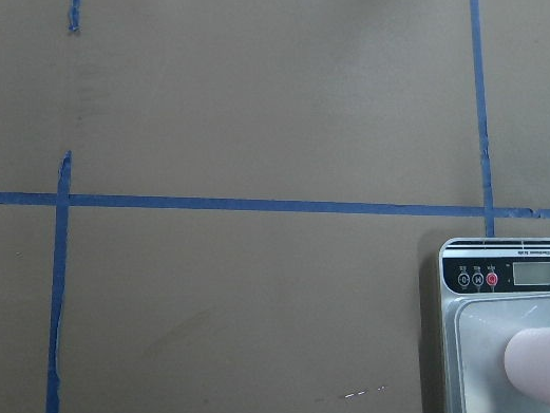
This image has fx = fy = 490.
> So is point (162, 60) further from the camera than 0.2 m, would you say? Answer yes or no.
yes
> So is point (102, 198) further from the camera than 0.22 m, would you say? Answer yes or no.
yes
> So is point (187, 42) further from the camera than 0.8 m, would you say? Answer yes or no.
no
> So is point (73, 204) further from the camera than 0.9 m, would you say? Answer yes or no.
no
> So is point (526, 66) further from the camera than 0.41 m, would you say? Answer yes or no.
yes
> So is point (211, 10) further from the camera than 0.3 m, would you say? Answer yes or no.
yes
